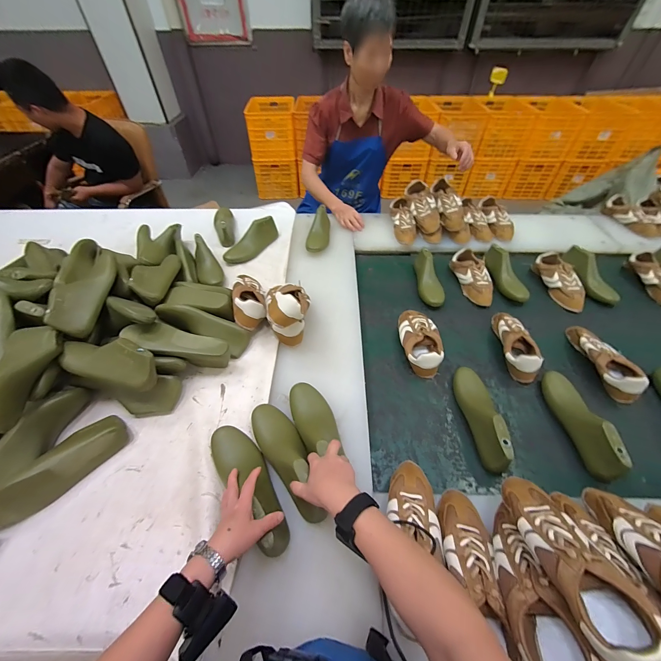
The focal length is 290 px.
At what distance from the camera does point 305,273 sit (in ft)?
3.255

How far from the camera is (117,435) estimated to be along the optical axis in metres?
0.602

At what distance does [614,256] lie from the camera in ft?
3.568

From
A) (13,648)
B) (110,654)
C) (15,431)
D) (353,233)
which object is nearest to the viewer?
(110,654)

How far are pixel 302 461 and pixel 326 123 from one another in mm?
1287

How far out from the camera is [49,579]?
475 millimetres

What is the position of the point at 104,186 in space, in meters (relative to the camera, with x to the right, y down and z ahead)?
(-1.226, -0.777, 1.566)

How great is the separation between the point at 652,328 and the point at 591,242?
44.3cm

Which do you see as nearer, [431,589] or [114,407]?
[431,589]

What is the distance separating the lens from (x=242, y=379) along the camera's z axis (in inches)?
28.58

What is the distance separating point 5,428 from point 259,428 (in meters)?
0.451

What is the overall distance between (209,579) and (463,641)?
0.952 feet

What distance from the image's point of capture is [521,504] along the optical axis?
1.549 feet

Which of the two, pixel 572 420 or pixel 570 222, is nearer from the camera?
pixel 572 420

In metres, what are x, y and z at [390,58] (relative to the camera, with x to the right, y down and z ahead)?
(0.210, -0.959, 1.033)

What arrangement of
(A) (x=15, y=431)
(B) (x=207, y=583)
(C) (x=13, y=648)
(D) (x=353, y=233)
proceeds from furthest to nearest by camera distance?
(D) (x=353, y=233)
(A) (x=15, y=431)
(C) (x=13, y=648)
(B) (x=207, y=583)

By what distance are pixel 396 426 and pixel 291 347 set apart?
0.332m

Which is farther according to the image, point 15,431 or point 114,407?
point 114,407

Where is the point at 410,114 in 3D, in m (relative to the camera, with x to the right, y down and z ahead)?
(0.330, -0.900, 1.220)

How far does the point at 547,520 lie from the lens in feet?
1.423

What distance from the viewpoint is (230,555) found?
1.273 feet

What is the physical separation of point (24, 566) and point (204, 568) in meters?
0.390

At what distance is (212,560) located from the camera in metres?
0.369
